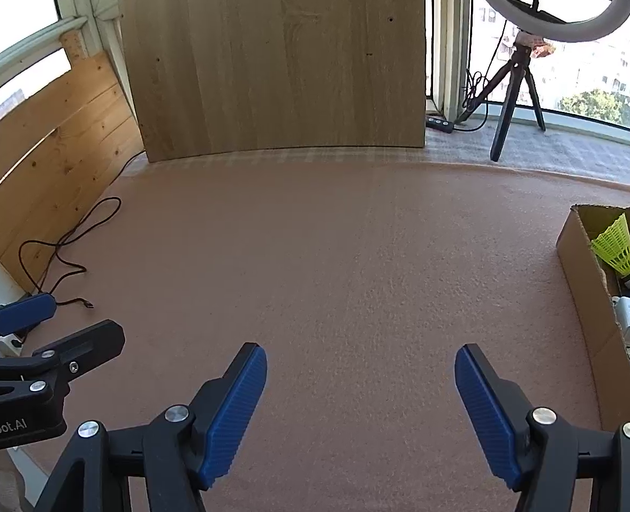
> Which lies at the greater depth: the spot at pixel (165, 207) or the long cardboard box located at (587, 313)?
spot at pixel (165, 207)
> Which lies at the greater depth: the spot at pixel (461, 61) or the yellow shuttlecock located at (614, 246)?
spot at pixel (461, 61)
> Which lies at the greater depth: the spot at pixel (329, 484) or the spot at pixel (503, 51)?
spot at pixel (503, 51)
> Which lies at the greater depth: the spot at pixel (301, 226) or the spot at pixel (335, 144)?
spot at pixel (335, 144)
> how far away is the spot at pixel (410, 168) from the camera in this shot
Give it in inches.
17.7
> distance from the long cardboard box located at (587, 313) to the yellow shuttlecock located at (614, 246) in inches?
3.2
> I want to know how far the spot at pixel (335, 144) is from the spot at pixel (329, 484). Give it in inches.
18.8
> Any idea how far the spot at pixel (301, 226) is from the spot at pixel (165, 207) in inches?
9.9
